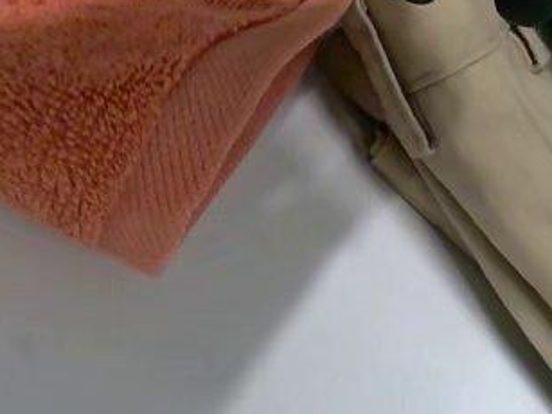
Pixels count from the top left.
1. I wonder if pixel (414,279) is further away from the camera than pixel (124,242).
Yes
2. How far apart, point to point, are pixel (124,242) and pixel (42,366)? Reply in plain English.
Roughly 3.1 cm in a straight line.
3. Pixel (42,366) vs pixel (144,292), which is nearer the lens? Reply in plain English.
Pixel (42,366) is closer.
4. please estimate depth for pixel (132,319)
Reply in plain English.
Its depth is about 15.8 cm.
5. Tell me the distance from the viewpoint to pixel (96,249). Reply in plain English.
The camera is 16.2 cm from pixel (96,249).
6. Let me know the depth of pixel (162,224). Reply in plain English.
Its depth is about 15.4 cm.
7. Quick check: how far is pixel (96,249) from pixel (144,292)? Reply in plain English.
Around 1.5 cm.
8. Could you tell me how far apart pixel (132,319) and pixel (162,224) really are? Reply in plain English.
Approximately 2.2 cm.
